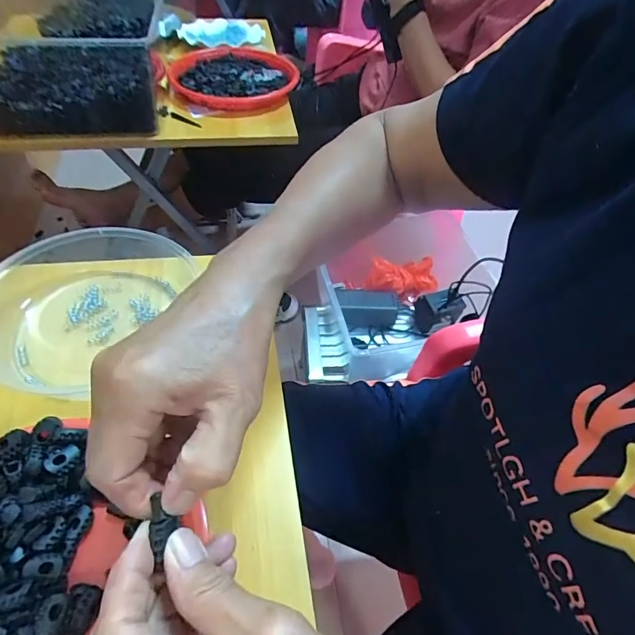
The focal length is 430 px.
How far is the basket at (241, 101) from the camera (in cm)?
87.3
